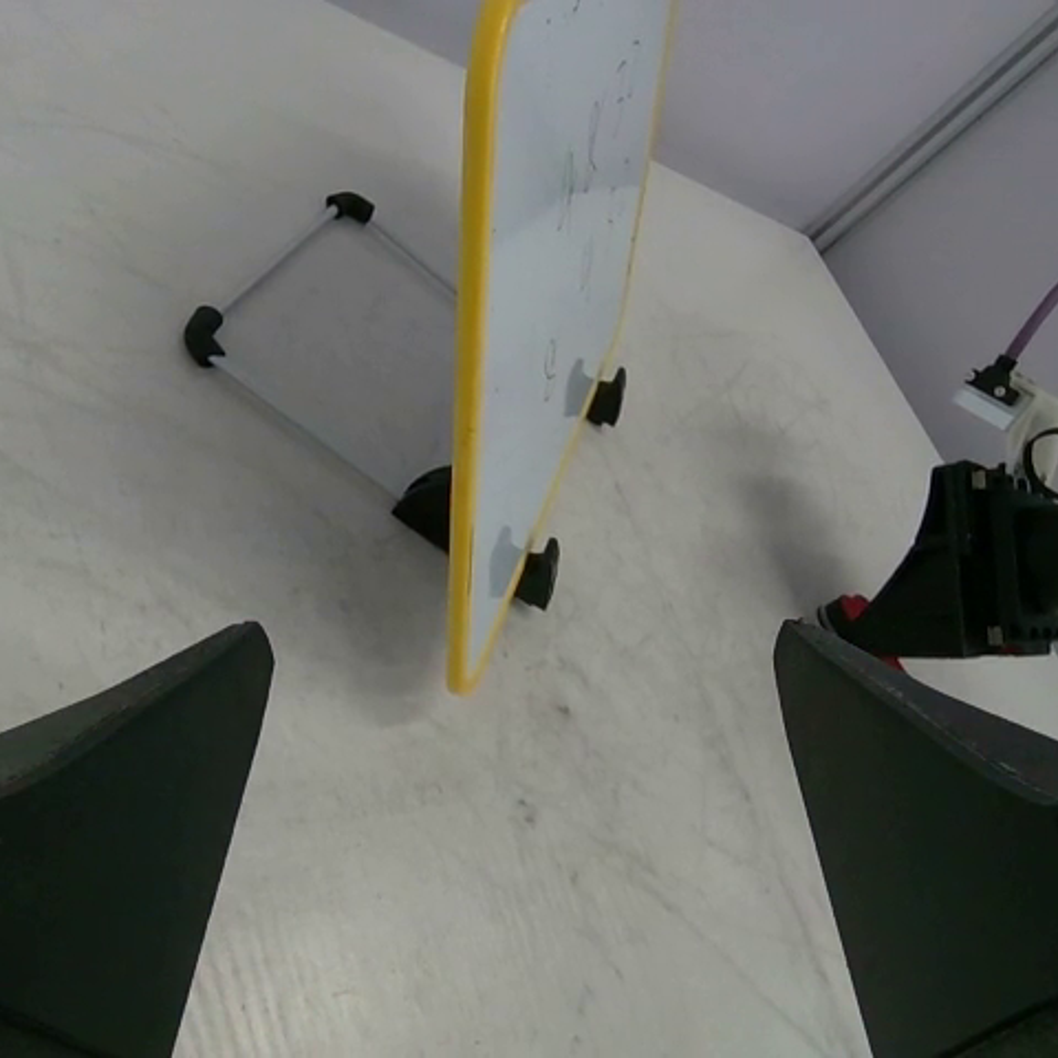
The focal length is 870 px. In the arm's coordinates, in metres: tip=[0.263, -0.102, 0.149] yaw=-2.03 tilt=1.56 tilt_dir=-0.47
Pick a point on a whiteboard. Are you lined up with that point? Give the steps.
Whiteboard: at (565, 71)
Going straight down, the gripper lands at: (226, 863)
Offset right in the picture ≈ -0.011 m (measured in the arm's xy plane; from this camera angle, the point appears right of the landing spot)
Offset up in the picture ≈ 0.149 m
Picture right, in the arm's axes = (cos(yaw), sin(yaw)) = (cos(-2.03), sin(-2.03)) = (-0.443, -0.896)
Picture up, in the arm's axes = (-sin(yaw), cos(yaw)) = (0.896, -0.443)
Move = offset right × picture right + offset up × picture up = -0.011 × (-0.443, -0.896) + 0.149 × (0.896, -0.443) = (0.138, -0.056) m
Goal = tip + move = (0.263, -0.102) + (0.138, -0.056) = (0.401, -0.158) m
Length of the move = √(0.138² + (-0.056)²) = 0.149 m
Lined up (within 0.02 m)? 0.149 ≥ 0.02, so no
